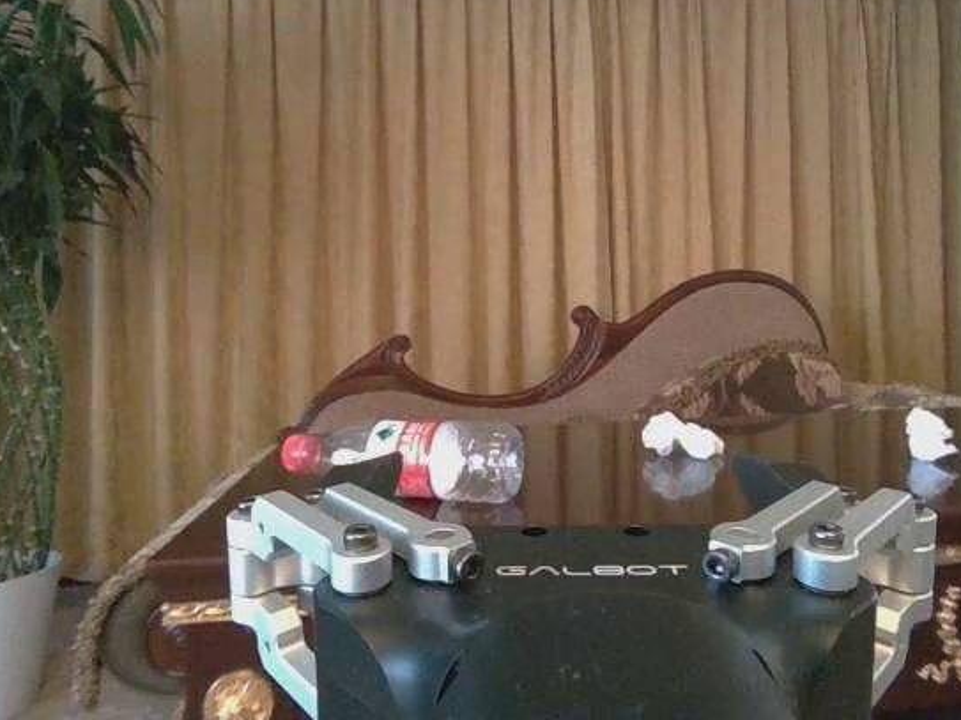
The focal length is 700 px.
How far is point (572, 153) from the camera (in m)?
2.657
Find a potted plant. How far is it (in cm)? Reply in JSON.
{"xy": [53, 144], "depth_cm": 173.8}
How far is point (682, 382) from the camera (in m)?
1.946
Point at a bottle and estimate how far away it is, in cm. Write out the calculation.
Pixel: (453, 462)
Endpoints: (282, 462), (522, 462)
Apparent size = 522 - 282 = 240 px
Physical size ≈ 20.3 cm
Distance from the camera = focal length × physical size / apparent size = 700 × 20.3 / 240 = 59.2 cm
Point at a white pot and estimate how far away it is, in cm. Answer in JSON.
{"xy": [9, 612], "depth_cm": 169.7}
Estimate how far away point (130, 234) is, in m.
2.428
